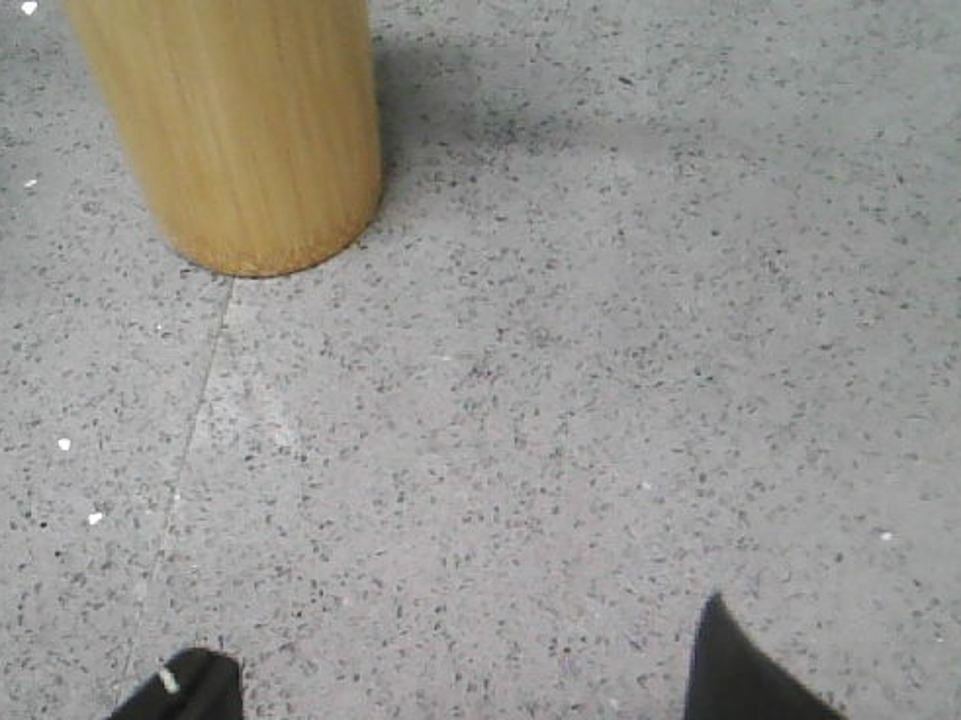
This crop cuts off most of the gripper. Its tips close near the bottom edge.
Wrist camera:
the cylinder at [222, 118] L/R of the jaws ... Left
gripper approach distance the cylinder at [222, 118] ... 6.9 inches
